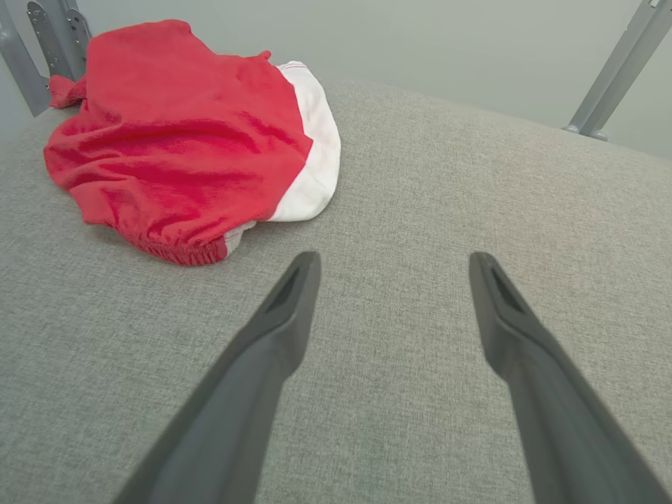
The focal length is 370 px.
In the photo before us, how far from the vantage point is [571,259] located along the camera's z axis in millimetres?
243

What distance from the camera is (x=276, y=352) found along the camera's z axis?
3.15 inches

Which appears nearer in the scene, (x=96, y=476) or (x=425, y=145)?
(x=96, y=476)

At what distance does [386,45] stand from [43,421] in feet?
2.245

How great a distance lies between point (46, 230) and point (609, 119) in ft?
2.822

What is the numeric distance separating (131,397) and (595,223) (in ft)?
1.063

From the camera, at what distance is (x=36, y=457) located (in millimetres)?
164

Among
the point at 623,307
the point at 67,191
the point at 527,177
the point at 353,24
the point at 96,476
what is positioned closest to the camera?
the point at 96,476

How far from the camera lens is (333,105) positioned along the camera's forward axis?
1.151ft

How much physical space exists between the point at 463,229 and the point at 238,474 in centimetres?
22.2

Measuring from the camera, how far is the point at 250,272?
0.724 ft

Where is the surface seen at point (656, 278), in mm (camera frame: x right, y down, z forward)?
(231, 19, 238)

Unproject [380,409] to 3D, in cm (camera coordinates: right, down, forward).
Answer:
(2.2, 7.7, 17.9)

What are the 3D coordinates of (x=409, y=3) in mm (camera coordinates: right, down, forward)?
(121, -413, 587)

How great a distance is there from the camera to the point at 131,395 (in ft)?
0.591

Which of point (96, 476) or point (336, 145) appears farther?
point (336, 145)

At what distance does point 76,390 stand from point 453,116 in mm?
365

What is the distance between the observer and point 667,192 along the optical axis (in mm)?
319

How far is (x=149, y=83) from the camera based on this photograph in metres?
0.254

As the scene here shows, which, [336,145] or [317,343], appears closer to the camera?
[317,343]

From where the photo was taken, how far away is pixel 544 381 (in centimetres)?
6.4

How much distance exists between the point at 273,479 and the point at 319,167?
0.604 feet

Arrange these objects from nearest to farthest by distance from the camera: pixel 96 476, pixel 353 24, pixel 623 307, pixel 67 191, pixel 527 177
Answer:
pixel 96 476 < pixel 623 307 < pixel 67 191 < pixel 527 177 < pixel 353 24
